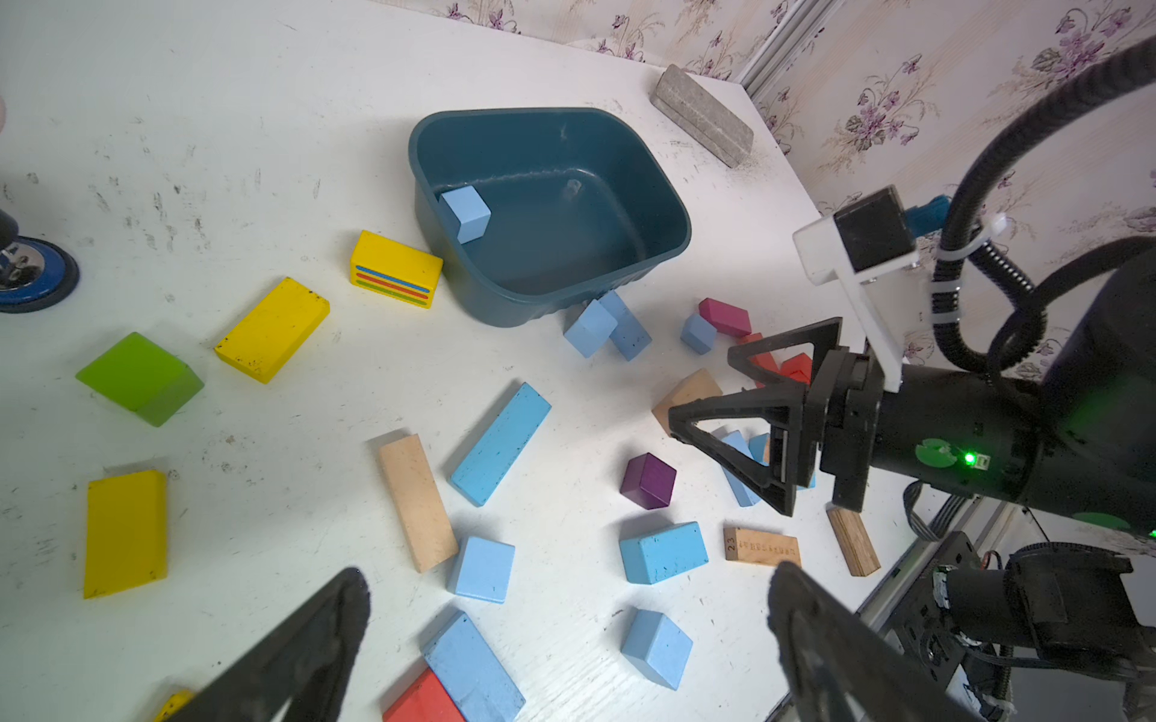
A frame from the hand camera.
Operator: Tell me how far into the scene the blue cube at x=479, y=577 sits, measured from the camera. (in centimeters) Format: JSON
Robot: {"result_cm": 24}
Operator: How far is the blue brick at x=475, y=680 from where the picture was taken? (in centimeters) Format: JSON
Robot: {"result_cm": 23}
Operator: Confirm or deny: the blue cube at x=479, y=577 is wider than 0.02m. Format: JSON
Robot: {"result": true}
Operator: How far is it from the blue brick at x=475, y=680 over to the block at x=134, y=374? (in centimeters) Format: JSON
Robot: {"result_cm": 23}
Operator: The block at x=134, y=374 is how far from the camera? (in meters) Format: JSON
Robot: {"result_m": 0.20}
